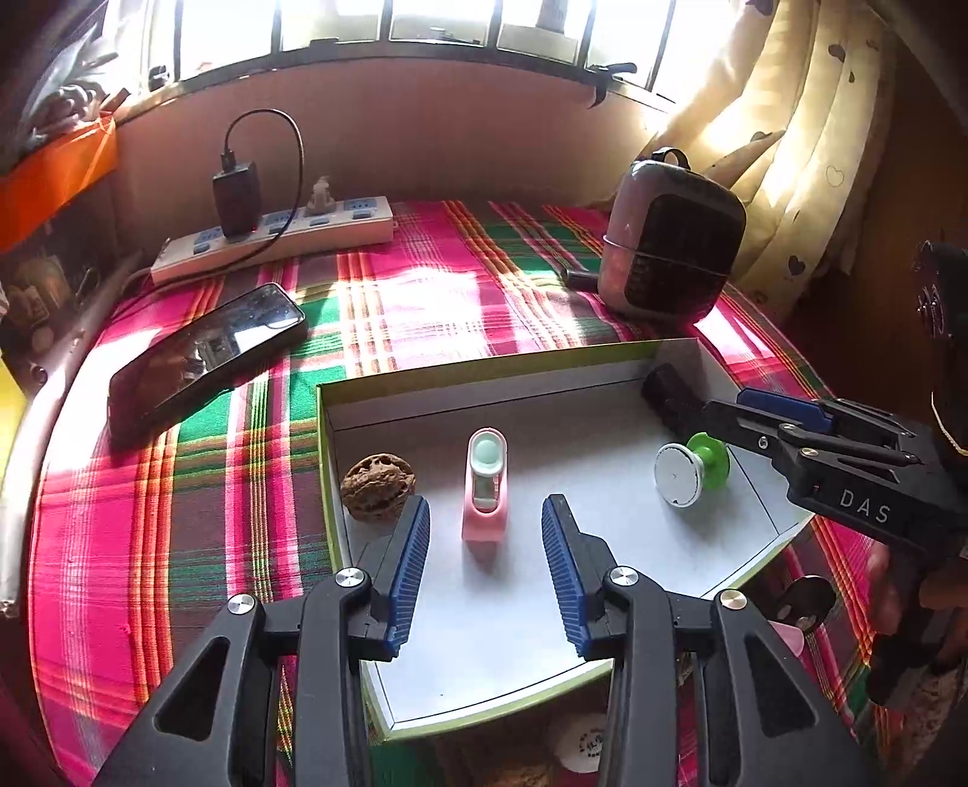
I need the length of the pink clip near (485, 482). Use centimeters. About 5.0 cm.
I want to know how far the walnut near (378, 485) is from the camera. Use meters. About 0.141 m.
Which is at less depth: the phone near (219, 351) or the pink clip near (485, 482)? the pink clip
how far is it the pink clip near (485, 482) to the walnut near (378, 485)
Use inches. Straight line: 1.7 in.
